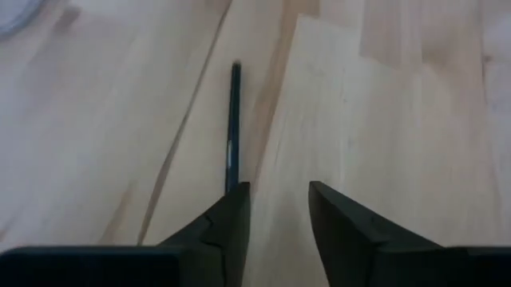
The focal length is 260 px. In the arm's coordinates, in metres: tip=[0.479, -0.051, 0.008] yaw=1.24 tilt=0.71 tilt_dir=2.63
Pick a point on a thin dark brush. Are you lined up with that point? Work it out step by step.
Thin dark brush: at (232, 131)
Going straight down, the gripper lands at: (273, 197)
Error right in the picture ≈ -0.021 m
Error up in the picture ≈ 0.034 m
Picture right, in the arm's axes = (cos(yaw), sin(yaw)) = (cos(1.24), sin(1.24)) = (0.325, 0.946)
Picture up, in the arm's axes = (-sin(yaw), cos(yaw)) = (-0.946, 0.325)
Move = error right · picture right + error up · picture up = -0.021 · (0.325, 0.946) + 0.034 · (-0.946, 0.325) = (-0.039, -0.009) m
Goal = tip + move = (0.479, -0.051) + (-0.039, -0.009) = (0.440, -0.060) m
Length of the move = √((-0.039)² + (-0.009)²) = 0.040 m
Lined up (within 0.02 m)? 0.040 ≥ 0.02, so no
